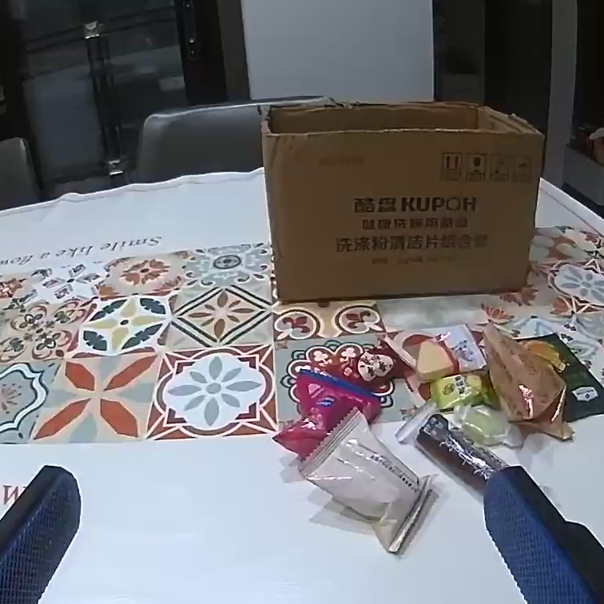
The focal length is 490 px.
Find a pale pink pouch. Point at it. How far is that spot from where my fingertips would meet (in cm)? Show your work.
Where the fingertips would meet: pixel (280, 458), depth ≈ 13.1 cm
Pale pink pouch: pixel (368, 481), depth ≈ 23.8 cm
Ahead = object depth − fingertip depth = 23.8 − 13.1 = 10.7 cm
Right of the fingertips ≈ 4.4 cm
Down from the fingertips ≈ 4.1 cm
Total distance = √(ahead² + right² + down²) = √(10.7² + 4.4² + 4.1²) = 12.3 cm
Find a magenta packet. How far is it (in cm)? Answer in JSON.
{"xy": [328, 403], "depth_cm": 28.1}
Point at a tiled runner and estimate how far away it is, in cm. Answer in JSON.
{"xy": [9, 363], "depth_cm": 39.6}
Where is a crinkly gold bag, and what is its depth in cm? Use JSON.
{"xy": [524, 391], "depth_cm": 25.8}
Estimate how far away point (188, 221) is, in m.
0.623
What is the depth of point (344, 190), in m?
0.369
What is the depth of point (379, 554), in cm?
23.5
